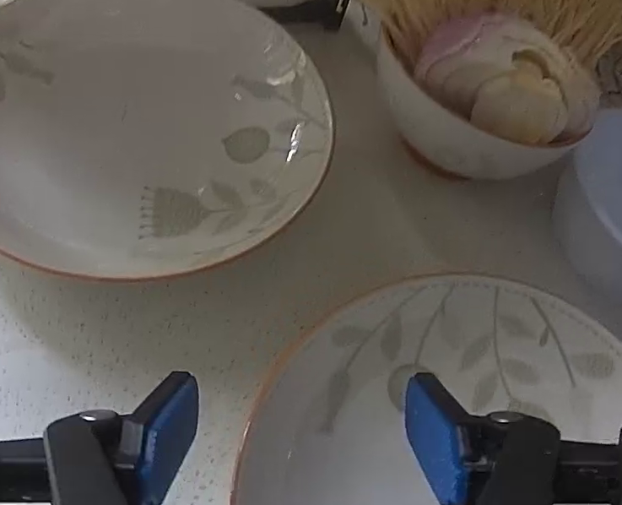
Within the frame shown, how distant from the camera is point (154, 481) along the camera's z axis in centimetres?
9.6

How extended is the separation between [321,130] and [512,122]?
0.275ft

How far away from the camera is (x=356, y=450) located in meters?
0.23

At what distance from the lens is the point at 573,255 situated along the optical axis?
312 millimetres

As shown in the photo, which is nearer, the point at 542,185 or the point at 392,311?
the point at 392,311

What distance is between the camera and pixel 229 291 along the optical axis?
260 mm

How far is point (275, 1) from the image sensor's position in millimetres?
344

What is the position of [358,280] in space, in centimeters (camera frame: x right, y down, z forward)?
(2.1, 1.2, 27.9)

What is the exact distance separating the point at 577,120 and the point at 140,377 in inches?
8.27

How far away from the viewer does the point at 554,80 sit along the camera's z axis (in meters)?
0.24

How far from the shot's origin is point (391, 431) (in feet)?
0.77

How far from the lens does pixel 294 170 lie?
0.28 m

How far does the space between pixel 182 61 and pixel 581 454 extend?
276 millimetres

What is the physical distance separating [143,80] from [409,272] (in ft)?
0.54

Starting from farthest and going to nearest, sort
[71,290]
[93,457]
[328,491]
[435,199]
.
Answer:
[435,199]
[71,290]
[328,491]
[93,457]

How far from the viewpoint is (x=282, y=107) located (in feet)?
0.97

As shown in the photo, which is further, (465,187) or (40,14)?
(465,187)

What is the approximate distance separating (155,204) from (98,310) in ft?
0.18

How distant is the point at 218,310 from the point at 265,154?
0.08 meters

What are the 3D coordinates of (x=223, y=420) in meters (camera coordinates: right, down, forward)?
(-0.033, 0.063, 0.231)

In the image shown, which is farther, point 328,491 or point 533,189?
point 533,189

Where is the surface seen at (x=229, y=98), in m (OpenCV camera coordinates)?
(-0.040, -0.076, 0.306)

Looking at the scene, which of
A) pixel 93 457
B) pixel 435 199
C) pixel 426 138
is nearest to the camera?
pixel 93 457
